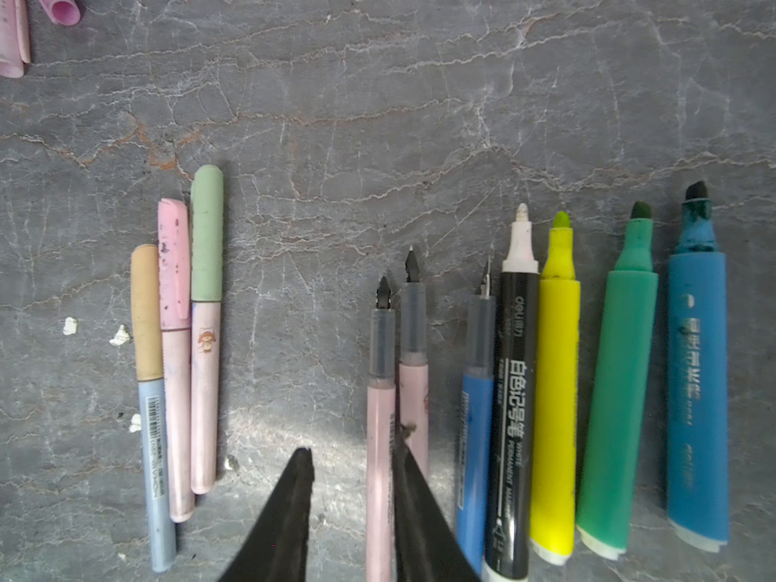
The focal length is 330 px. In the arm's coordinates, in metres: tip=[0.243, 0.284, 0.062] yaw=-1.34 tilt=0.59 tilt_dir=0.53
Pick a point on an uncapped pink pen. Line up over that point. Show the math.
Uncapped pink pen: pixel (379, 403)
Where the gripper would land: (364, 420)
Offset right in the image ~ 0.007 m
Offset up in the image ~ 0.008 m
Image right, in the arm's axes = (cos(yaw), sin(yaw)) = (cos(-1.34), sin(-1.34)) = (0.229, -0.973)
Image up, in the arm's axes = (-sin(yaw), cos(yaw)) = (0.973, 0.229)
Move = offset right * image right + offset up * image up = 0.007 * (0.229, -0.973) + 0.008 * (0.973, 0.229) = (0.009, -0.005) m
New position = tip + move = (0.243, 0.284) + (0.009, -0.005) = (0.252, 0.279) m
Distance to move = sqrt(0.009**2 + (-0.005)**2) = 0.010 m
Lined up to begin with (within 0.02 m)? 0.010 < 0.02, so yes
